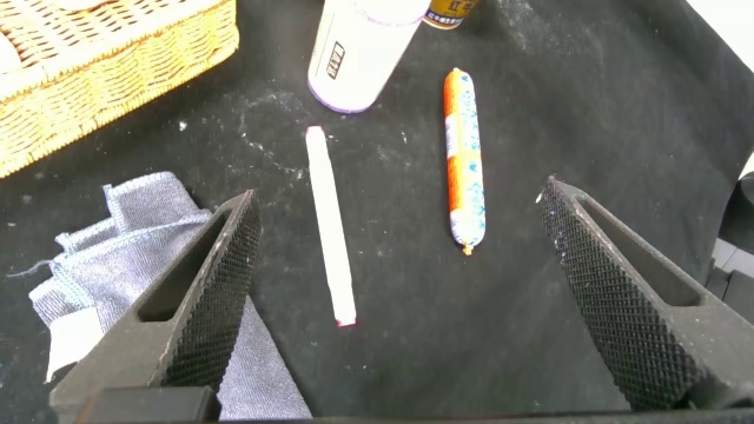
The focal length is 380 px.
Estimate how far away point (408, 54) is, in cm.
37.0
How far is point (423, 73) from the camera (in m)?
0.37
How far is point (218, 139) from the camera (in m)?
0.28
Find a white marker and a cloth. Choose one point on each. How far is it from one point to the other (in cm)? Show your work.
White marker: at (321, 169), depth ≈ 29.4 cm
Cloth: at (116, 254), depth ≈ 20.9 cm
Difference across the image ≈ 11.8 cm
Depth difference = 29.4 - 20.9 = 8.5 cm
Straight-line distance = √(difference across the image² + depth difference²) = √(11.8² + 8.5²) = 14.5 cm
